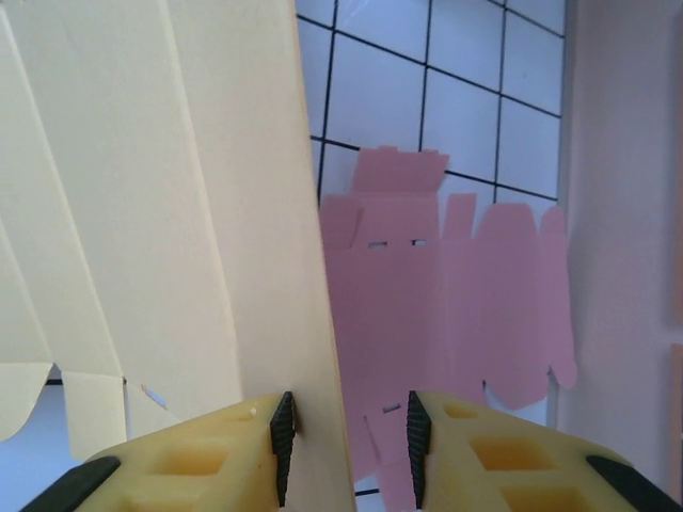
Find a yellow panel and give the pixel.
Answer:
[160,213]

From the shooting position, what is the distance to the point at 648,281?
1.407ft

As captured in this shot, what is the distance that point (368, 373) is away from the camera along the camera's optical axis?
1.203 feet

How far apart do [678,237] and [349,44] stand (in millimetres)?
367

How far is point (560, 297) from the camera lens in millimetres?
480

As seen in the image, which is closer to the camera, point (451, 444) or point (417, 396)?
point (451, 444)

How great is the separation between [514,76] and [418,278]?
10.28 inches

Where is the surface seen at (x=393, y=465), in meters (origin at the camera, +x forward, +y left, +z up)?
(0.369, -0.046, -0.181)

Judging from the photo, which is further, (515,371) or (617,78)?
(617,78)

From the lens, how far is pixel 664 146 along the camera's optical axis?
1.407ft

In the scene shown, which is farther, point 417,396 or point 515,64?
point 515,64

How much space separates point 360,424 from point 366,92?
291 millimetres

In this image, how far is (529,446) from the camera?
68 millimetres

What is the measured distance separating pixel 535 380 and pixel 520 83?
32.8cm

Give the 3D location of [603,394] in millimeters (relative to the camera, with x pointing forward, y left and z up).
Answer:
(454, -285, -145)

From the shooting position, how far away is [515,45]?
1.528ft

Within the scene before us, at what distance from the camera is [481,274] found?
1.409ft

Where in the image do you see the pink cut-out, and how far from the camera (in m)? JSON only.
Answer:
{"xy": [448, 288], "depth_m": 0.410}

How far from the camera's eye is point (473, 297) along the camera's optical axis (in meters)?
0.424
